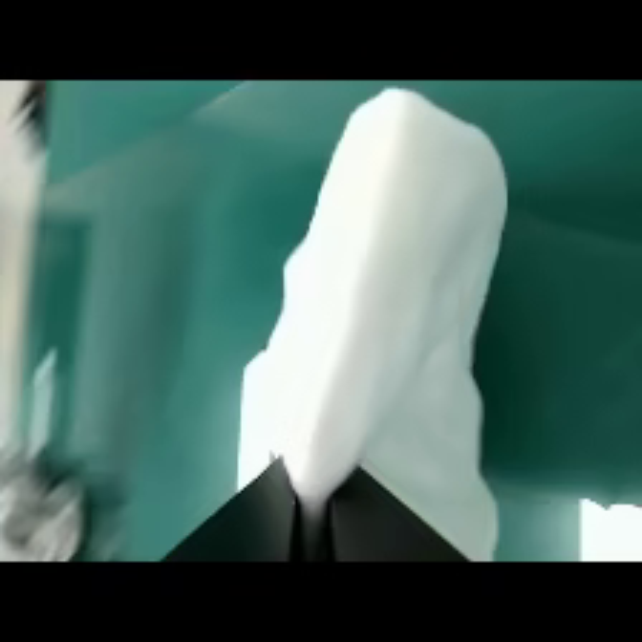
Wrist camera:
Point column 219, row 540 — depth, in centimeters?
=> approximately 11.5 cm
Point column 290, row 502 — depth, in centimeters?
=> approximately 13.7 cm
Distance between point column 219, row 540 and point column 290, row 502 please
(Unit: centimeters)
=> approximately 2.6 cm
